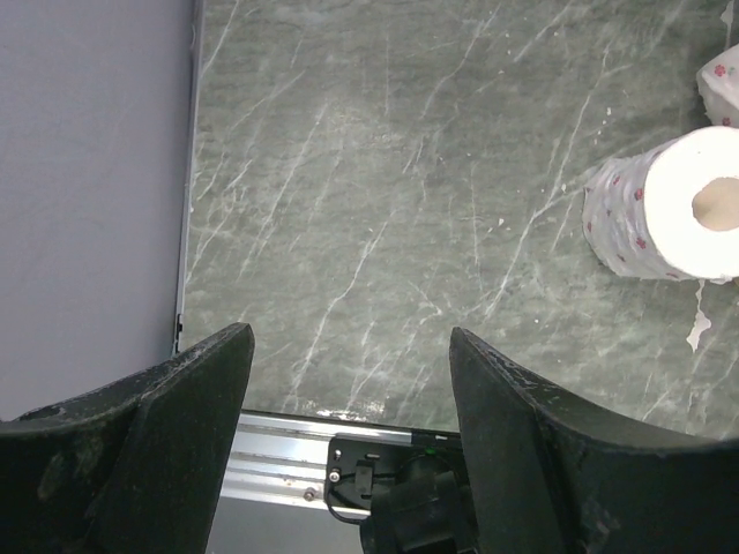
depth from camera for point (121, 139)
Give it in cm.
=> Approximately 37.5 cm.
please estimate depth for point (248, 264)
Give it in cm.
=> Approximately 45.7 cm.
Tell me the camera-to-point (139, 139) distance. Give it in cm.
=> Approximately 39.7 cm.
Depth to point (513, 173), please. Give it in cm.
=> Approximately 43.4 cm.
